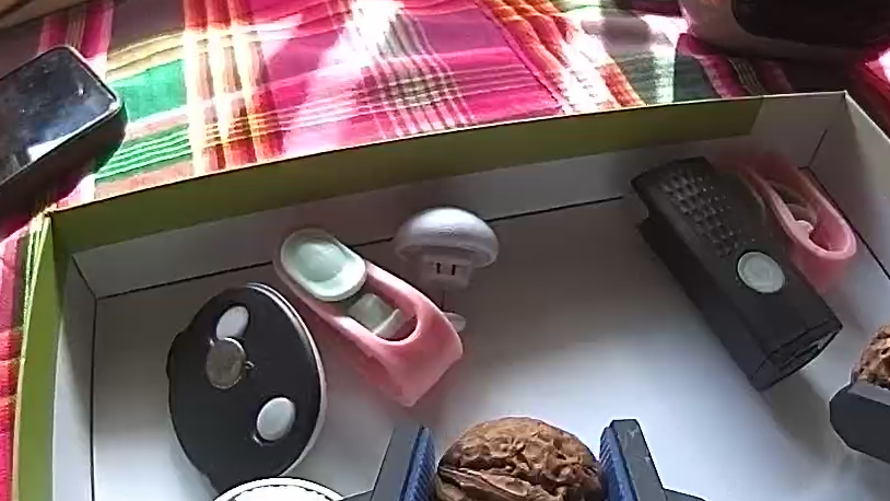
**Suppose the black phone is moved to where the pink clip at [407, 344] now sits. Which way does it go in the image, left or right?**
Right

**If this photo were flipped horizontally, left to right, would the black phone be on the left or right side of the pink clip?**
Right

